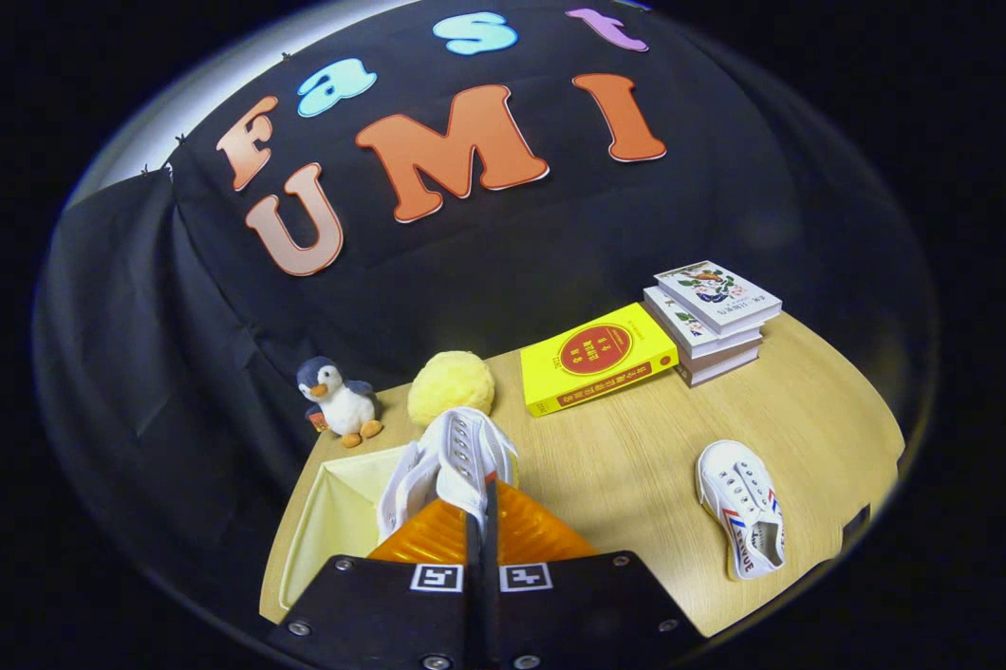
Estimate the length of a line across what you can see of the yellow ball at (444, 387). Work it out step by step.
Physical size ~ 15.0 cm
Edge pixels: (407, 397), (492, 376)
Size in pixels = sqrt((492 - 407)**2 + (397 - 376)**2) = 88 px
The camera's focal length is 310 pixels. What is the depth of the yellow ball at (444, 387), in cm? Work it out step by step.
Depth = focal length * physical size / size in pixels = 310 * 15.0 / 88 = 52.8 cm
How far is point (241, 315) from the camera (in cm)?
83.2
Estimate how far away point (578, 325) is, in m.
0.752
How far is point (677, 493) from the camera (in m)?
0.286
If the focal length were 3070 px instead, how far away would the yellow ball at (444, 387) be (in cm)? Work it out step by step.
Depth = focal length * physical size / size in pixels = 3070 * 15.0 / 88 = 523.3 cm
